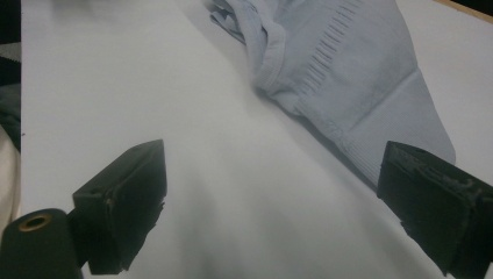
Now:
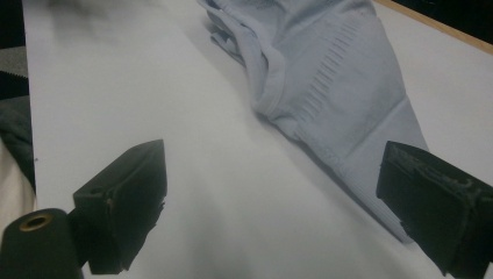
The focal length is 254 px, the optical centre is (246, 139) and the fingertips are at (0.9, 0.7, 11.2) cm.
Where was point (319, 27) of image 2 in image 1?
out of view
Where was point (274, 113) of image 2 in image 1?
[274, 87]
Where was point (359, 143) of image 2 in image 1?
[365, 116]
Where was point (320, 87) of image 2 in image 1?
[323, 58]
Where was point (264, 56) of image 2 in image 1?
[264, 29]
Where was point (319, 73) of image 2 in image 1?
[321, 43]
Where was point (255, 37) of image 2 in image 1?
[255, 11]
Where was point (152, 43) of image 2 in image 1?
[151, 23]
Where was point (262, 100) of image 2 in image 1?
[260, 73]
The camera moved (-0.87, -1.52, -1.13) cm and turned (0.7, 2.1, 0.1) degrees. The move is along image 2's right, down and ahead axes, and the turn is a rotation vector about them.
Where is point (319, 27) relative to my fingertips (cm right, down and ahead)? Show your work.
Match in image 1: out of view, so can't triangulate
Depth by eye ≈ 21.3 cm
Right of the camera = (x − centre x) × depth / focal length = (319 − 246) × 21.3 / 254 = 6.1 cm
Down from the camera = (y − centre y) × depth / focal length = (27 − 139) × 21.3 / 254 = -9.4 cm
Offset = (right, down, depth) − fingertips = (6.1, -9.4, 21.3) − (0.9, 0.7, 11.2) = (5.2, -10.1, 10.1) cm
Between the fingers? no
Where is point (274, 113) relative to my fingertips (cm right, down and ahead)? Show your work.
Match in image 1: (274, 87)
Lens distortion: small
With the camera's turn undone = (274, 87) rotated by (-0.7, -2.1, -0.1) degrees = (264, 90)
Disparity in y = 90 − 113 = -23 px
Pixels from centre = 90 − 139 = -49 px
Depth = (focal length × move down − pixels from centre × move ahead) / disparity = (254 × (-1.52) − (-49) × (-1.13)) / (-23) = (-386.08 − 55.37) / (-23) = -441.45 / (-23) = 19.2 cm
Right of the camera = (x − centre x) × depth / focal length = (274 − 246) × 19.2 / 254 = 2.1 cm
Down from the camera = (y − centre y) × depth / focal length = (113 − 139) × 19.2 / 254 = -2.0 cm
Offset = (right, down, depth) − fingertips = (2.1, -2.0, 19.2) − (0.9, 0.7, 11.2) = (1.2, -2.7, 8.0) cm
Between the fingers? no
